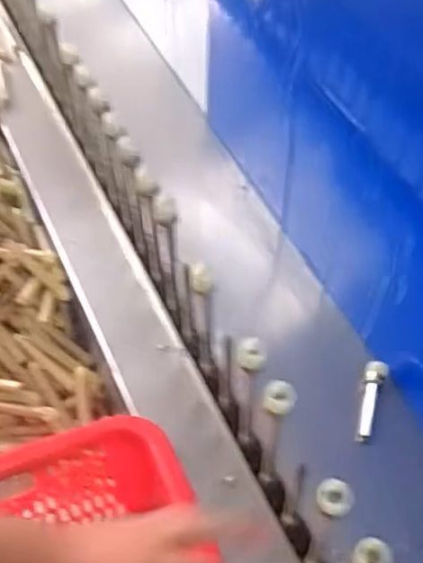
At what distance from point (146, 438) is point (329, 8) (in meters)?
0.878

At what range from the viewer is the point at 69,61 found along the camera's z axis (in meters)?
0.875

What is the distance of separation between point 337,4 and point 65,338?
0.757 m

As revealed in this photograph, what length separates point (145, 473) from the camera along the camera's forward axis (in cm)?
73.9

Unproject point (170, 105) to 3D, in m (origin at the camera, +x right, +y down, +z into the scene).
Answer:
(-0.073, -0.315, 1.283)

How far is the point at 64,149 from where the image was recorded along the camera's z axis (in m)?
1.115

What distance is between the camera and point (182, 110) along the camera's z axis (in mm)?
1272

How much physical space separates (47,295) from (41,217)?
13.3cm

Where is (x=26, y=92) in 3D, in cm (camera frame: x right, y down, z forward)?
(-28.4, -29.1, 111.4)

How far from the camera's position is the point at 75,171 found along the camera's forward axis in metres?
1.127

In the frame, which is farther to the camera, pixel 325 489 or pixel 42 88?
pixel 42 88

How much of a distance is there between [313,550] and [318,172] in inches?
26.89

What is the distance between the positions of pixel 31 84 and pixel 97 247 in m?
0.266

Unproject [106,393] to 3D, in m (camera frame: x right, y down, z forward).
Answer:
(-0.136, 0.146, 0.906)

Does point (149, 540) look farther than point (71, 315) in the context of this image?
No

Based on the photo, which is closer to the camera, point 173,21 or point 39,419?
point 39,419

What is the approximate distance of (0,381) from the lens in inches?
34.10

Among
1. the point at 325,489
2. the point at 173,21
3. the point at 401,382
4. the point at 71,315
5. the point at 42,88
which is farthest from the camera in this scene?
the point at 173,21

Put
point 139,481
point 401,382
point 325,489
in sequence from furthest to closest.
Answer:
point 401,382, point 139,481, point 325,489

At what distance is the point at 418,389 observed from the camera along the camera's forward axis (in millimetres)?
830

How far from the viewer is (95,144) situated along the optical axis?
0.940 metres

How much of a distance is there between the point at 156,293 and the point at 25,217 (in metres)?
0.236

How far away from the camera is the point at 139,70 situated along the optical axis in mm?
1306
